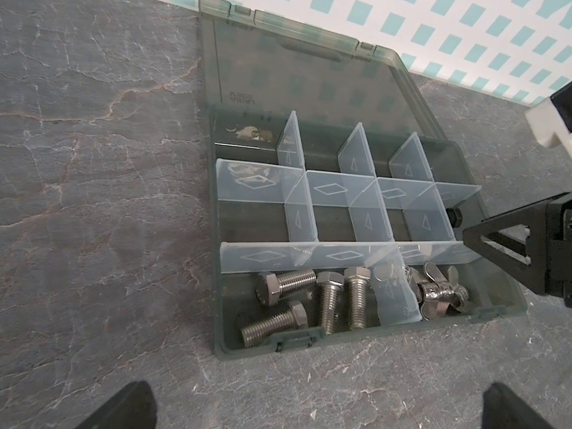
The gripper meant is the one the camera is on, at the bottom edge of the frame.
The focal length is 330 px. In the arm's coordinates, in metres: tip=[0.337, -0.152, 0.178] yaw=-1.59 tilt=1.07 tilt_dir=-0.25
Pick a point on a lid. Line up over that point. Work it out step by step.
Lid: at (295, 78)
Spot straight below the gripper: (216, 426)
Offset right in the picture ~ 0.048 m
Offset up in the picture ~ 0.356 m
Picture right, in the arm's axes = (cos(yaw), sin(yaw)) = (cos(-1.59), sin(-1.59)) = (-0.019, -1.000)
Picture up, in the arm's axes = (-sin(yaw), cos(yaw)) = (1.000, -0.019)
Move = offset right * picture right + offset up * picture up = 0.048 * (-0.019, -1.000) + 0.356 * (1.000, -0.019) = (0.355, -0.055) m
New position = tip + move = (0.337, -0.152) + (0.355, -0.055) = (0.692, -0.207) m
Length of the move = sqrt(0.355**2 + (-0.055)**2) = 0.359 m
Already lined up (within 0.02 m)? 0.359 >= 0.02, so no
